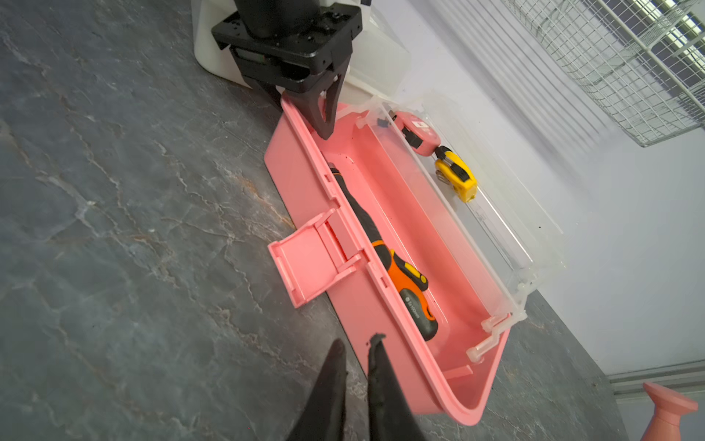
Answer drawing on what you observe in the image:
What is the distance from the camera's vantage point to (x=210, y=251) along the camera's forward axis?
181 millimetres

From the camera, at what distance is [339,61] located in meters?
0.186

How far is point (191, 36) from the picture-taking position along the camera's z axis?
0.304 metres

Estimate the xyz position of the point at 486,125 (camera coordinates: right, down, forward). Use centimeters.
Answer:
(29.0, -18.1, 53.5)

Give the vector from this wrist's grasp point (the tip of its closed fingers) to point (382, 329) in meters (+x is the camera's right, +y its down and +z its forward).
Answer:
(0.021, 0.025, 0.081)

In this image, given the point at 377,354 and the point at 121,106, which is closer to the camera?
the point at 377,354

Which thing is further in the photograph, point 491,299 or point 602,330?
point 602,330

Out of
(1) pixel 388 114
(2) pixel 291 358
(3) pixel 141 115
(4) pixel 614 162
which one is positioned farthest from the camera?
(4) pixel 614 162

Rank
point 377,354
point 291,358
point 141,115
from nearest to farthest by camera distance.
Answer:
point 377,354 < point 291,358 < point 141,115

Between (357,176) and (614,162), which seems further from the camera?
(614,162)

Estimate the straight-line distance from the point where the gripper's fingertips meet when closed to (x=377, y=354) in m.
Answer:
0.015

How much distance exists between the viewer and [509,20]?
1.561ft

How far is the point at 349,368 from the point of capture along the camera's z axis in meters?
0.195

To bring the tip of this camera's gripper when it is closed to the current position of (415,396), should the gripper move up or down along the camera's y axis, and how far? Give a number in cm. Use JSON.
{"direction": "down", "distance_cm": 6.2}

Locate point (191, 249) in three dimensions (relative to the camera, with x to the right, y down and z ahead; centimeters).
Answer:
(-11.4, 2.2, 17.4)

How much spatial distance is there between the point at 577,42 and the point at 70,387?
2.002 ft

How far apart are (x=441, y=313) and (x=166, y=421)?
0.253 meters

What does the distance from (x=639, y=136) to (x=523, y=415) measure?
394 mm

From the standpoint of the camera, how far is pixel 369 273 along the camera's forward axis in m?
0.171

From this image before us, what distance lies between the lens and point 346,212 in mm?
182

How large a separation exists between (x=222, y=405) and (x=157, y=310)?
64 millimetres

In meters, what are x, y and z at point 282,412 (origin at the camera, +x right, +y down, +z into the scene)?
(-0.044, 0.115, 0.154)

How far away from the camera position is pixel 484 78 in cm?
51.8

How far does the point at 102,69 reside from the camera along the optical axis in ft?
0.683

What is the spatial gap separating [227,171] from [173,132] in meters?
0.053

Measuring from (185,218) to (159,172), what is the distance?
0.136 feet

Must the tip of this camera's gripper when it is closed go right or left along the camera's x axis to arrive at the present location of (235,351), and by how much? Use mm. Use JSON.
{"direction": "left", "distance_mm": 75}
